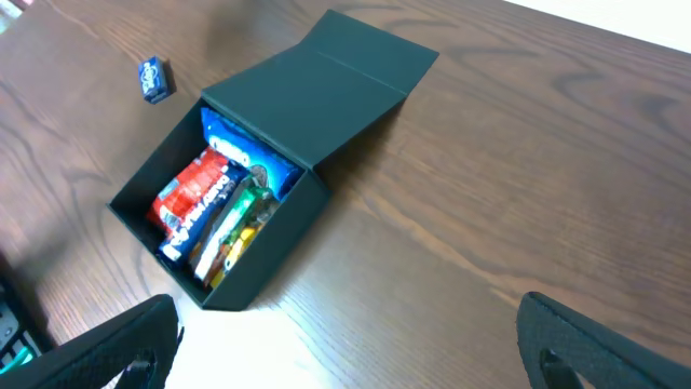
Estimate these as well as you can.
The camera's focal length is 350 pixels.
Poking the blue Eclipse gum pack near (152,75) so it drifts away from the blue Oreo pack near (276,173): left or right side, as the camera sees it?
right
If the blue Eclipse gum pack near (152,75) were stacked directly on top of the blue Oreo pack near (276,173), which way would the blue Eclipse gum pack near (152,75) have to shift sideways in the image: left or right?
right
